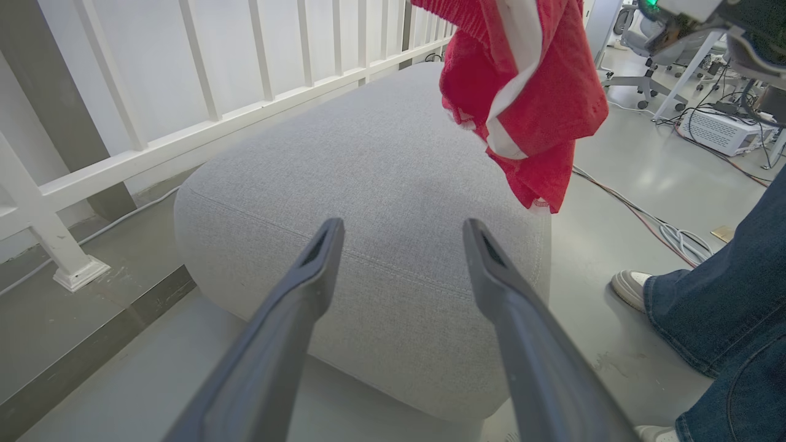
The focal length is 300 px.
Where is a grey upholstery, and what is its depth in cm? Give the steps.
Position in the image: (368, 154)
Opposite edges: (281, 123), (492, 413)
Size in pixels = √((492 − 281)² + (413 − 123)²) = 359 px
True size ≈ 54.8 cm
Distance = focal length × true size ÷ size in pixels = 300 × 54.8 ÷ 359 = 45.8 cm
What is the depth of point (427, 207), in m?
0.377
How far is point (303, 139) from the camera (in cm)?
48.9
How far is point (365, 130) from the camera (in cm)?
52.3
